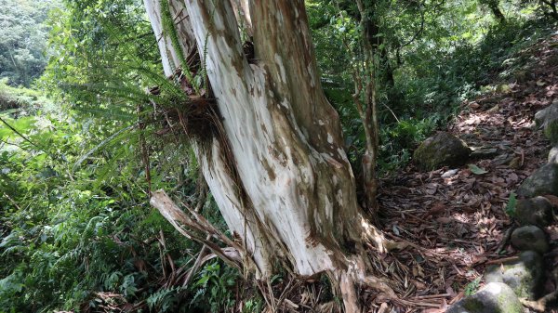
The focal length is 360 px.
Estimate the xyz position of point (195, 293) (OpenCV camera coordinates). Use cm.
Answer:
(-66, 110, 289)

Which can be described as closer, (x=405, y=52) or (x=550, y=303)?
(x=550, y=303)

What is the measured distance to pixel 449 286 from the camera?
2150mm

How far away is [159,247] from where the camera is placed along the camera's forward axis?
3166mm

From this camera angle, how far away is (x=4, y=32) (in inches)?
955

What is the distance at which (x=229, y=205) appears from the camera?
245 centimetres

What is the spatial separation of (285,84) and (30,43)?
29.3m

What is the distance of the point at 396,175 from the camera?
11.3ft

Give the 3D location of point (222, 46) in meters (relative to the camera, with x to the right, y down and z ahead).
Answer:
(-0.31, -0.61, 2.01)

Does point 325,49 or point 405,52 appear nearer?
point 325,49

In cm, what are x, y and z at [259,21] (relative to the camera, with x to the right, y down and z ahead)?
(-12, -82, 219)

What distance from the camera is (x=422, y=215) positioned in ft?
9.02

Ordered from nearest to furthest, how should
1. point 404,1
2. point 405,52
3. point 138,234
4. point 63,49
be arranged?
point 138,234
point 63,49
point 404,1
point 405,52

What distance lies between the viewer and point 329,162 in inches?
91.4

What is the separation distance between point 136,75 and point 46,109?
179 inches

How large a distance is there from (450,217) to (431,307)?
2.73 feet

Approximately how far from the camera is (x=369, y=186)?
8.66 ft

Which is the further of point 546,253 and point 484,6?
point 484,6

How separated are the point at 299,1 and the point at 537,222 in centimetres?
203

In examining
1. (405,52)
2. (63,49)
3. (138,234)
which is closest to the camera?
(138,234)

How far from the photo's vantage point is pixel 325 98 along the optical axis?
8.09 feet

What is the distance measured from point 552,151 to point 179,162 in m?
2.78

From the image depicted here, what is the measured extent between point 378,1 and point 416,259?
116 inches
